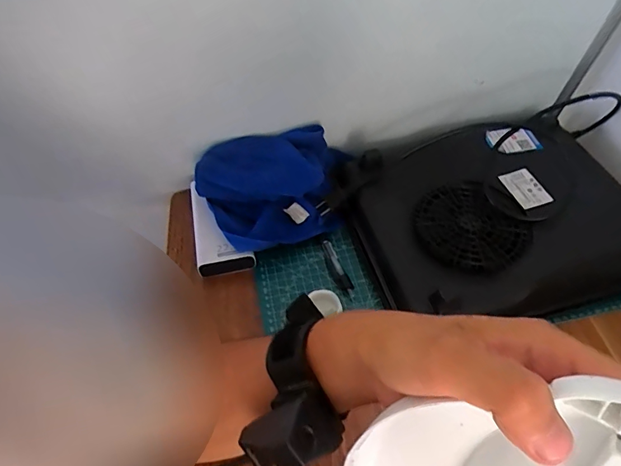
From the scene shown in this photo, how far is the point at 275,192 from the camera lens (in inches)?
21.16

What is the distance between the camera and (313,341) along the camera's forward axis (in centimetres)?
26.3

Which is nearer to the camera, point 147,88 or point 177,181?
point 147,88

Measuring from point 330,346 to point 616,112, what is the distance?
1.864 ft

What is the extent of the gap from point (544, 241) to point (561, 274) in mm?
42

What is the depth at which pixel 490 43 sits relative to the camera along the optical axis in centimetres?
54.7

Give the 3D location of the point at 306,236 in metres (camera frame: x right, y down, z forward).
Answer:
(-0.004, 0.004, 0.535)

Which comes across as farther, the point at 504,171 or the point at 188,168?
the point at 188,168

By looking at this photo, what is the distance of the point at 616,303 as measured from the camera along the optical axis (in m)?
0.49

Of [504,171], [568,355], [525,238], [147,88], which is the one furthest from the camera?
[504,171]

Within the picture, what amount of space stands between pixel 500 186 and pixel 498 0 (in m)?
0.22

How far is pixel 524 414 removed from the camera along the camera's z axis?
0.14m

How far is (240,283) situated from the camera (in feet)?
1.72

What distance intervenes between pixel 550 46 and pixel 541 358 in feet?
1.78

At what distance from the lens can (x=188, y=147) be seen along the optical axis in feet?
1.77

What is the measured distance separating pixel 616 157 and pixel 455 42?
11.65 inches

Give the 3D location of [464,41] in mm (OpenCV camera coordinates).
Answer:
(190, -236, 538)

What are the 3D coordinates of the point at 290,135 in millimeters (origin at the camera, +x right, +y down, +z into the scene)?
(-25, -124, 556)

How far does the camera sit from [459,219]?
0.49 meters

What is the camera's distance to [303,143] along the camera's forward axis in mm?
550

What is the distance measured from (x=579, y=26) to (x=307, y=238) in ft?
1.46

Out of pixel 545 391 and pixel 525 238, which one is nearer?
pixel 545 391

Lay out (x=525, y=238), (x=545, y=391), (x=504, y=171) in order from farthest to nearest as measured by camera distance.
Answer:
(x=504, y=171) → (x=525, y=238) → (x=545, y=391)
